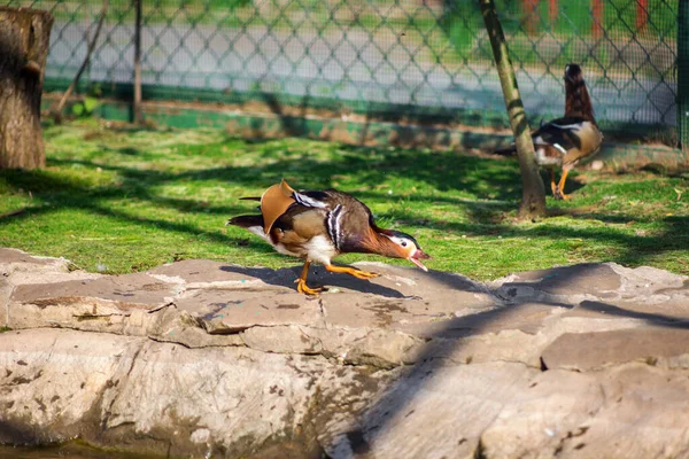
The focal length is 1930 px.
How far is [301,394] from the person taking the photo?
833 cm

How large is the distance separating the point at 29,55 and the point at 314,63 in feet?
16.0

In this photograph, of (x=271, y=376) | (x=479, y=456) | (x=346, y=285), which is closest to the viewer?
(x=479, y=456)

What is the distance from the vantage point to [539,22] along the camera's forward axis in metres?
19.2

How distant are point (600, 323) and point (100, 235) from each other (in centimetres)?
606

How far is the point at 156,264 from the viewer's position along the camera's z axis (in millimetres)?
11906

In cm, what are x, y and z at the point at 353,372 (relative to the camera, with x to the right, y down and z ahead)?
(4, 63, 844)

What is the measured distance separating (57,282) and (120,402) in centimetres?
136

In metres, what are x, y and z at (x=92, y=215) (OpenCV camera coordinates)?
(-1.94, -0.11, 14.84)

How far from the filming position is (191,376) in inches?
341

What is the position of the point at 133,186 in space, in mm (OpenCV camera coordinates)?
(-1845, -377, 16875)

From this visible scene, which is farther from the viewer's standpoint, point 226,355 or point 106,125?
point 106,125

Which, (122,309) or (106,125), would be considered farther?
(106,125)

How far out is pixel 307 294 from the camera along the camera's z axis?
9703mm

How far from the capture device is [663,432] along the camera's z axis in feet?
22.2

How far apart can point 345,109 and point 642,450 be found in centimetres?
1445

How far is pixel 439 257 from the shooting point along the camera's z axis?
1227 centimetres

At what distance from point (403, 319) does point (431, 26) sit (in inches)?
454

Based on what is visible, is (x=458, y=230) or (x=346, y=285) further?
(x=458, y=230)

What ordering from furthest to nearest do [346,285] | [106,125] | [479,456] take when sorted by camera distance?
[106,125]
[346,285]
[479,456]

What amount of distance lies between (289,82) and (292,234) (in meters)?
11.6

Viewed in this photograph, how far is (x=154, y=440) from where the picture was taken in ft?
27.9

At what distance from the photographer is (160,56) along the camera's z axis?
72.8 feet
